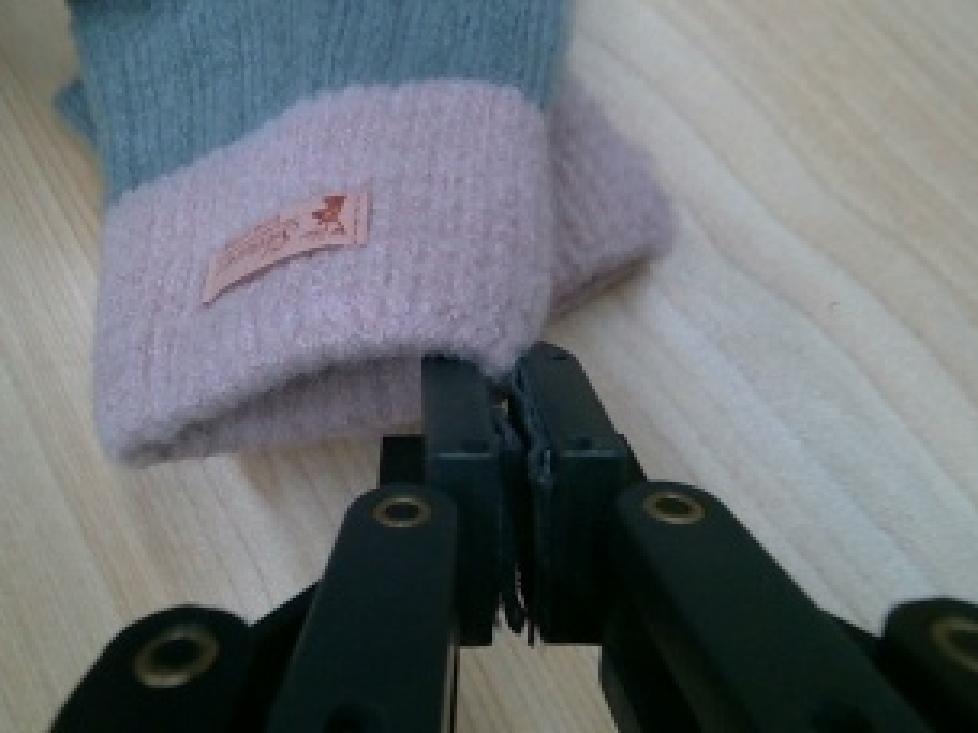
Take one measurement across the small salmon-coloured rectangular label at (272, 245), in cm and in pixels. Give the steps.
Real span ≈ 3.0 cm
Opposite edges: (211, 270), (367, 209)
Apparent span = √((367 − 211)² + (270 − 209)²) = 168 px
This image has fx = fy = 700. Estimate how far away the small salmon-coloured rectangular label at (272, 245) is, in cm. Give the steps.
Distance = focal length × real span / apparent span = 700 × 3.0 / 168 = 12.5 cm
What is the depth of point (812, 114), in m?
0.15
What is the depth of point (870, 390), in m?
0.14
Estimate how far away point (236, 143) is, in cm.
13.5
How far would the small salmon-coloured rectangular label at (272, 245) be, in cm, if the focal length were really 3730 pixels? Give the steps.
Distance = focal length × real span / apparent span = 3730 × 3.0 / 168 = 66.6 cm
